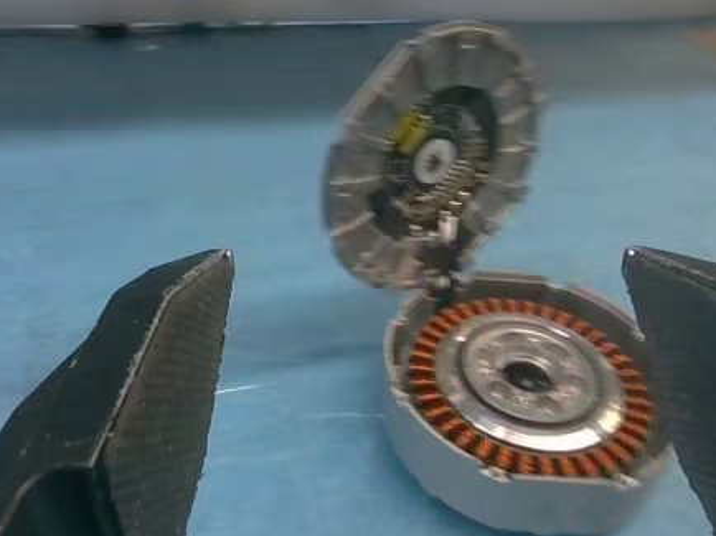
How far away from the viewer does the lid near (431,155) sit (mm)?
It's roughly 222 millimeters from the lens.
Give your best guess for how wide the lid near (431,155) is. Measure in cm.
Around 9.4 centimeters, I'd say.
